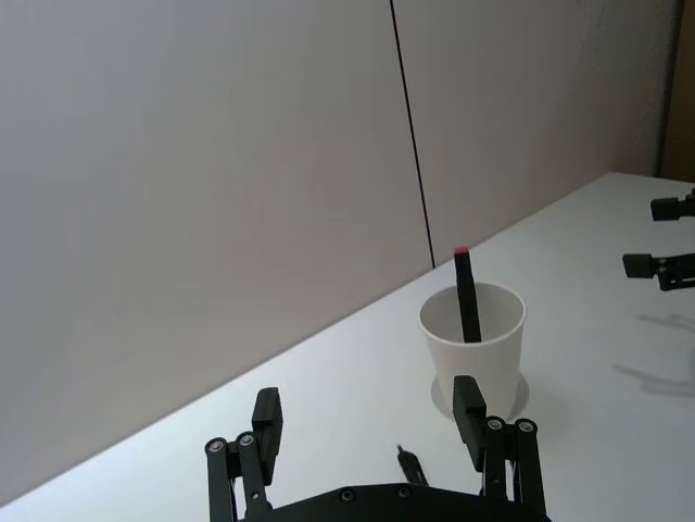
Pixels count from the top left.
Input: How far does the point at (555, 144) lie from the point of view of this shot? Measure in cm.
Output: 69.2cm
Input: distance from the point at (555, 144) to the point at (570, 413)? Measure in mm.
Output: 467mm
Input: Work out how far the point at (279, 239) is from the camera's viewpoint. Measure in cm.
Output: 51.1cm
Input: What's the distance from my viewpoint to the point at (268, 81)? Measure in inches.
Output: 17.6in
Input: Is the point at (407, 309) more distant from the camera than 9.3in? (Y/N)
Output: Y
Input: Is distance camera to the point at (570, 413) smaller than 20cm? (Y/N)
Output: N
